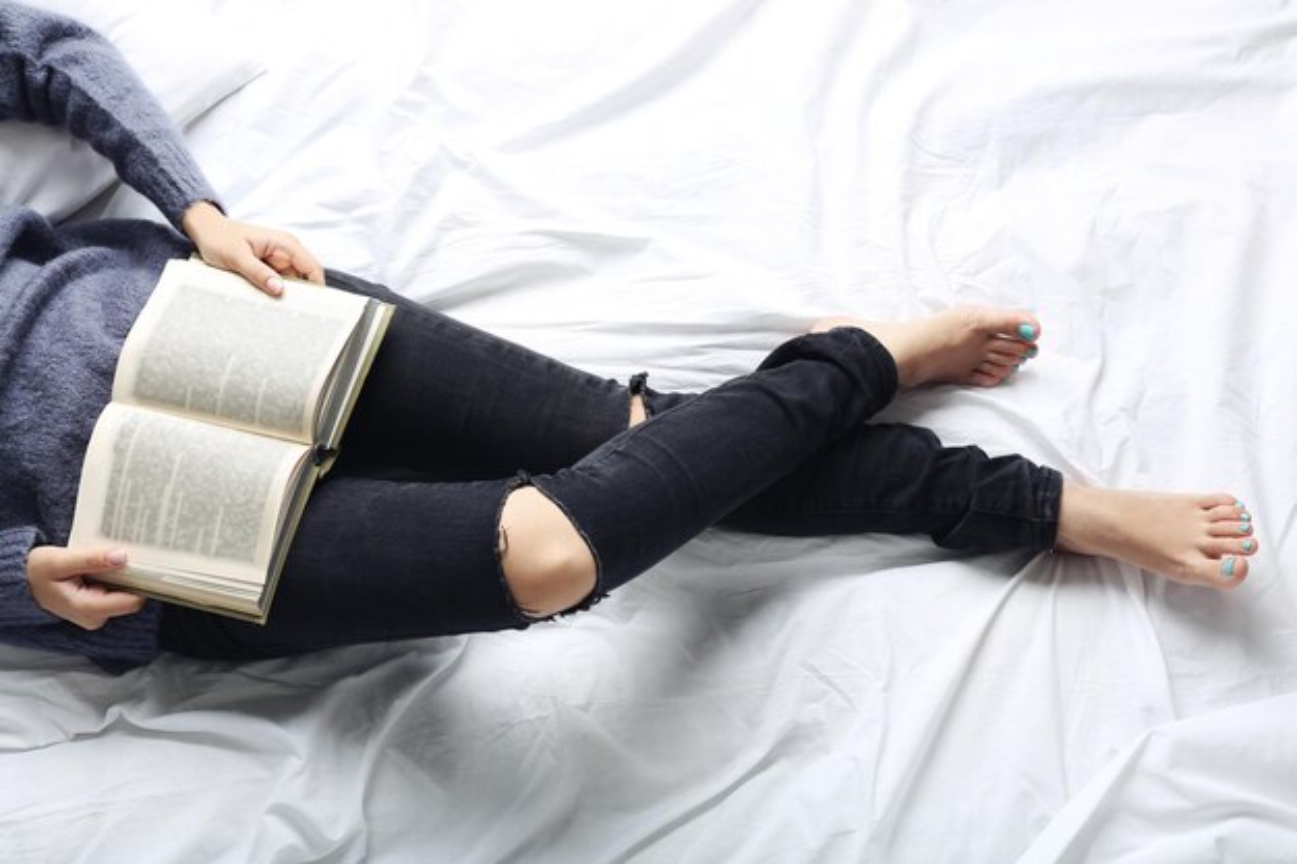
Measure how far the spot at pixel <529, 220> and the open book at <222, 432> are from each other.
0.46 m.
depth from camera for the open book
1.66 m.
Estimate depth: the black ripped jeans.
1.65 m.
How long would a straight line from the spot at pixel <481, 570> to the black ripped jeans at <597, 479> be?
0.13 m.
